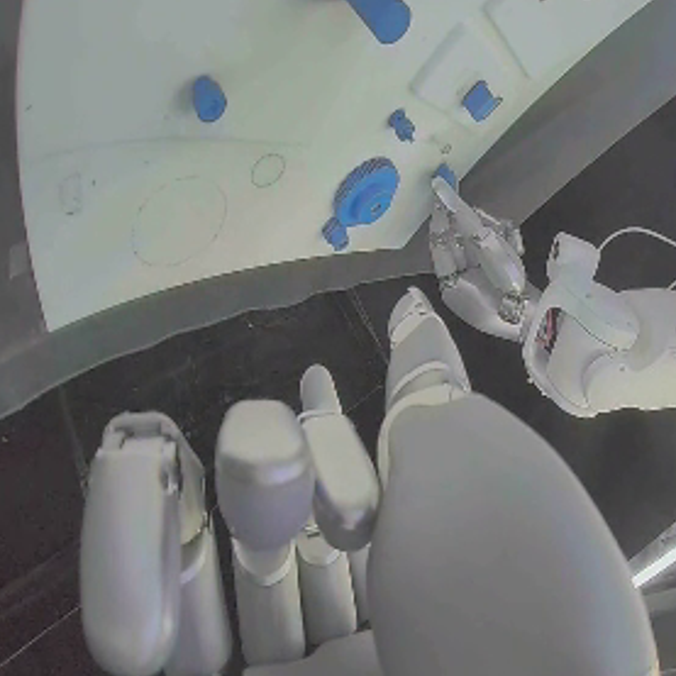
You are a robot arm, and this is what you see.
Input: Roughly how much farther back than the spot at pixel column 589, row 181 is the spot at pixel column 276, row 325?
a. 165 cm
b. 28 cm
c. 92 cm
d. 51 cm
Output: b. 28 cm
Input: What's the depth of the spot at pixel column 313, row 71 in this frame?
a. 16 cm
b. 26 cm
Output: a. 16 cm
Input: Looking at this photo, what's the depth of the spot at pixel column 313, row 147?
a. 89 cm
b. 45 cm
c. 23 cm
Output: c. 23 cm
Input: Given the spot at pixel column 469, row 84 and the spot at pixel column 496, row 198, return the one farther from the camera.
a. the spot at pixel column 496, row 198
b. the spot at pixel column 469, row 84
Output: a. the spot at pixel column 496, row 198
